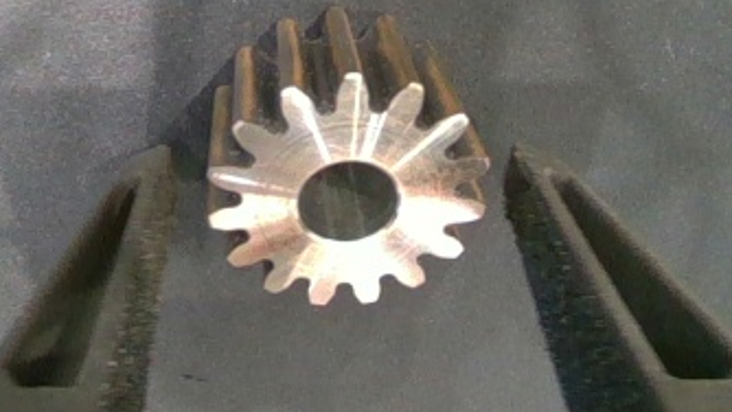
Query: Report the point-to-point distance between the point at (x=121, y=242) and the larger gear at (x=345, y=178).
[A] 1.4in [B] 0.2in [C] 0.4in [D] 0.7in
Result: A
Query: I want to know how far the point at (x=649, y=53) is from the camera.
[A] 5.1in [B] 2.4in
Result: A
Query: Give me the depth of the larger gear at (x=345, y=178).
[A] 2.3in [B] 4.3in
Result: B
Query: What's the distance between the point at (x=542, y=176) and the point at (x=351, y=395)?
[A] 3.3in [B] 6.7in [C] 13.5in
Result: A
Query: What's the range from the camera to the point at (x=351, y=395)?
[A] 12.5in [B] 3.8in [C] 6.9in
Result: C
